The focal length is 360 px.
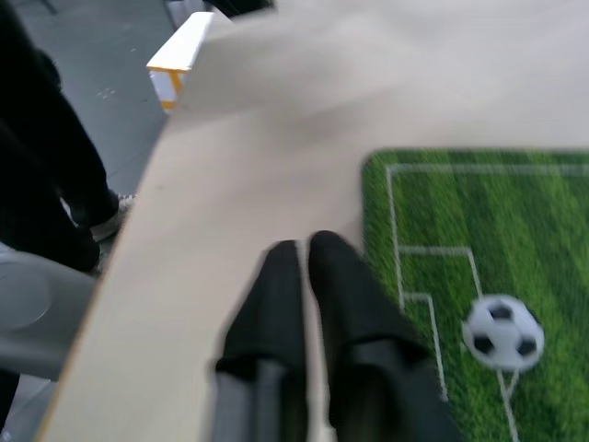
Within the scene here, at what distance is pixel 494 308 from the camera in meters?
0.123

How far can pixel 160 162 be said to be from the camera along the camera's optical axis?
0.191 metres

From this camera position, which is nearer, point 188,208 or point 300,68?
point 188,208

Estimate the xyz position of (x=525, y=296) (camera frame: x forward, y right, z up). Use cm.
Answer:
(13.5, 8.8, -2.8)

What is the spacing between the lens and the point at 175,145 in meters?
0.200

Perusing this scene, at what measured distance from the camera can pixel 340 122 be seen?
20.2cm

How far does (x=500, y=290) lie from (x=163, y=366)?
12.8 centimetres

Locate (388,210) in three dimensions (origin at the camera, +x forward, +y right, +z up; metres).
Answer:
(0.163, 0.044, 0.005)

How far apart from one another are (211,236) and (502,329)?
117 millimetres

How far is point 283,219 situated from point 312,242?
72 millimetres

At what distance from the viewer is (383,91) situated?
21.8 cm

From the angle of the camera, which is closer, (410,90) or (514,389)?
(514,389)

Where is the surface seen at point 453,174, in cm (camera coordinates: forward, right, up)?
(17.2, 7.8, 2.2)

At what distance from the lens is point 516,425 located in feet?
0.363

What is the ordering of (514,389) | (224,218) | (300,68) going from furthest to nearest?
(300,68)
(224,218)
(514,389)

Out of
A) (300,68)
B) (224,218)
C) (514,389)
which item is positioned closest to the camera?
(514,389)

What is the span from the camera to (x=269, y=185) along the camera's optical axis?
0.178m

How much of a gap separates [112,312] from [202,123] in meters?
0.116

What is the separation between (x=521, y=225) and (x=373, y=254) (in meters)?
0.064

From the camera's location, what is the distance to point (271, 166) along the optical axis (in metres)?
0.186

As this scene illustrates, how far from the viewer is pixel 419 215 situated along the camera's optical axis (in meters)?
0.160

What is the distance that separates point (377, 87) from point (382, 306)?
0.187 m
